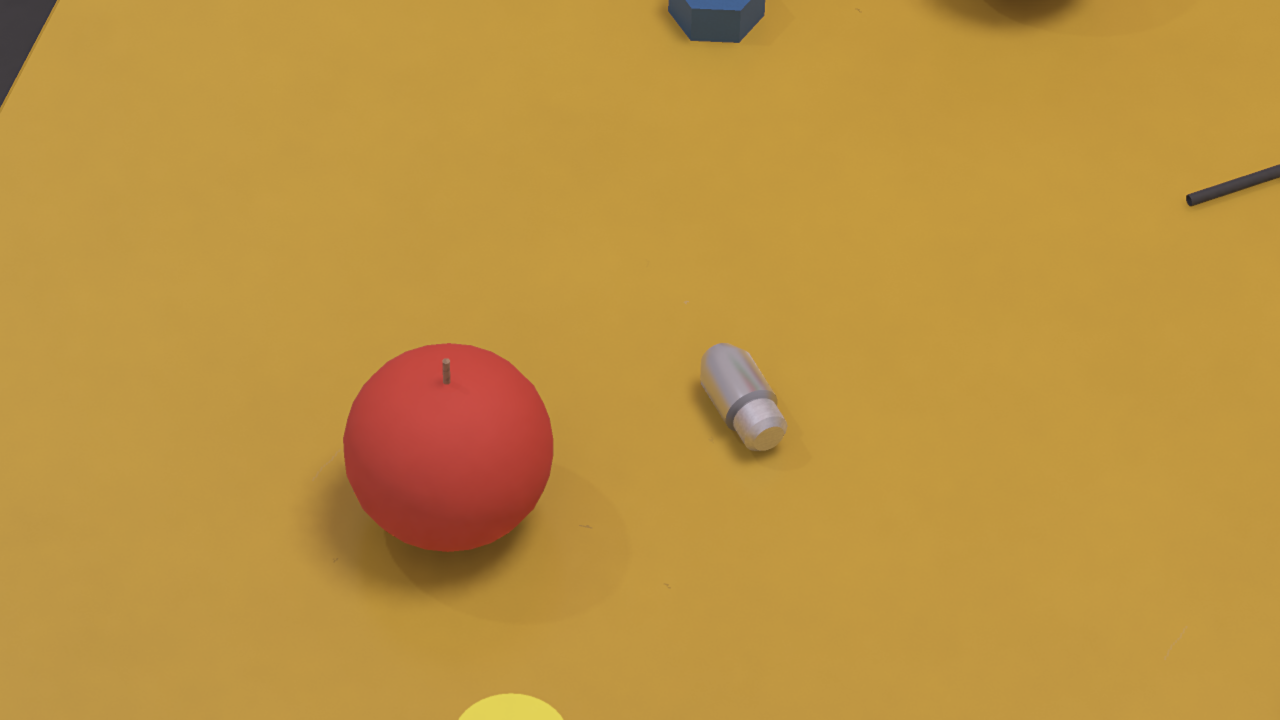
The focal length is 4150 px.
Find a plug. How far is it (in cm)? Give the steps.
Location: (742, 396)
Endpoints: (711, 347), (773, 446)
Apparent size = sqrt((773 - 711)**2 + (446 - 347)**2) = 117 px
True size ~ 4.3 cm
Depth = focal length * true size / apparent size = 4150 * 4.3 / 117 = 152.5 cm
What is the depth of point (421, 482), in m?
1.361
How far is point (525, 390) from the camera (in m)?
1.381
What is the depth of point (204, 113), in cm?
154.8
